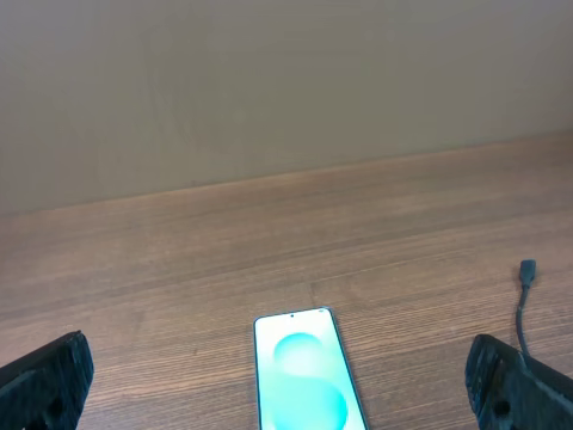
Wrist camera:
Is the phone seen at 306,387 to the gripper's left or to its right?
right

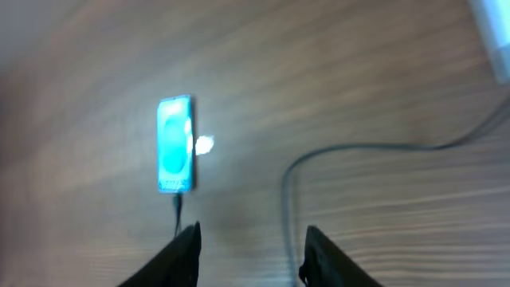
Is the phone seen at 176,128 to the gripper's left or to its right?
left

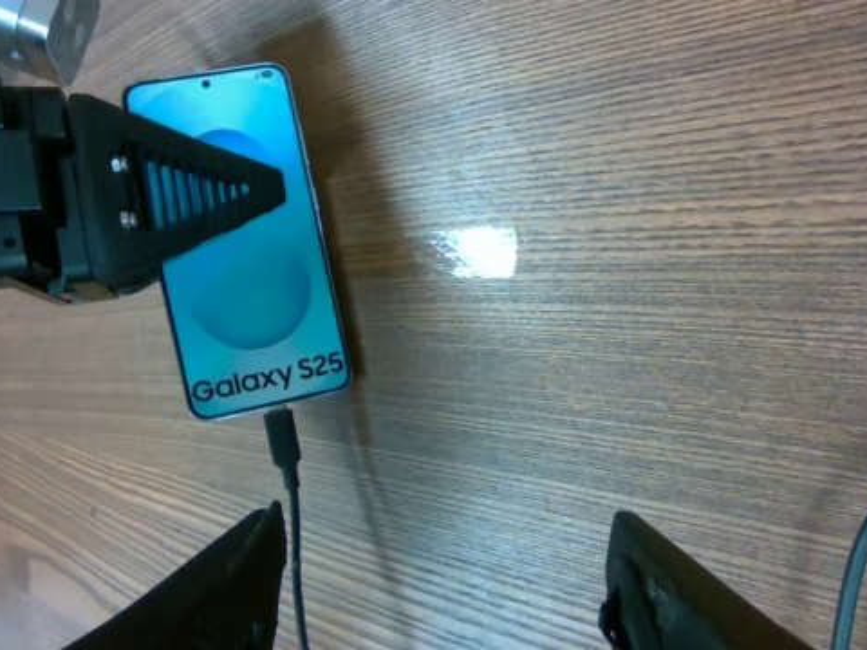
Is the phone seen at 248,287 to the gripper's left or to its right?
left

